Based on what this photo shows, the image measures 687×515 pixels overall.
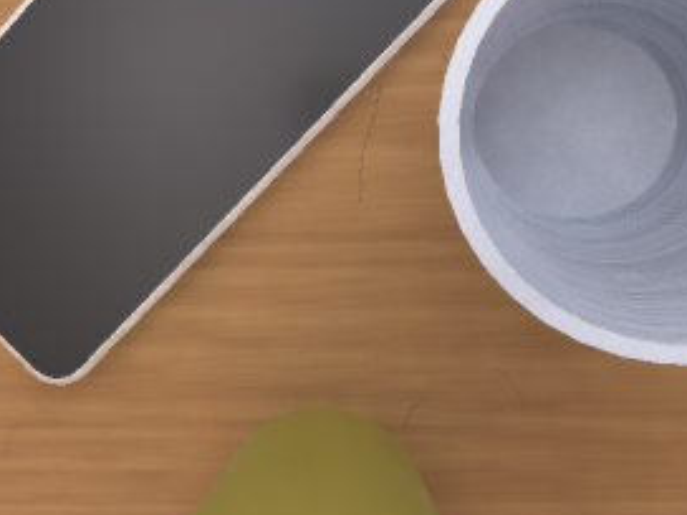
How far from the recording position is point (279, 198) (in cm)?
24.6

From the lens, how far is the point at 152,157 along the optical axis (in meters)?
0.237

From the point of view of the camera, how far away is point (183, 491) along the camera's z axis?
0.844 ft

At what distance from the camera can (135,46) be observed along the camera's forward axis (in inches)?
9.18

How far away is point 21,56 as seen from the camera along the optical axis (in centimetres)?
23.4

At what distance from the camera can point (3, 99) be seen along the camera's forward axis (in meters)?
0.236

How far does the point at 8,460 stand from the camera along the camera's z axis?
0.257m
